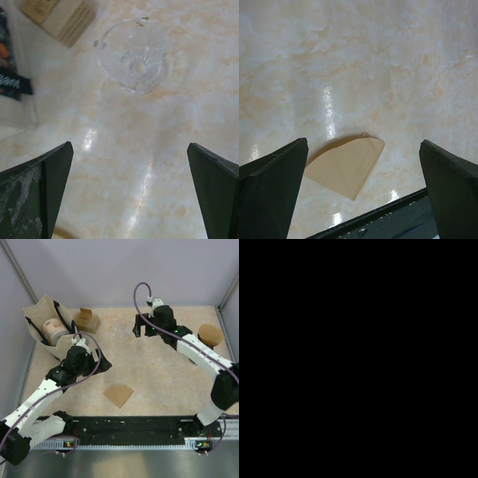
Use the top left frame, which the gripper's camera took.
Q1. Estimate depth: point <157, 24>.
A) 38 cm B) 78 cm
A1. A)

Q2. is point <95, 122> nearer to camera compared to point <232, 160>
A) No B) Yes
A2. A)

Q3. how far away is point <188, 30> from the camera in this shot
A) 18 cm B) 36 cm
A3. B)

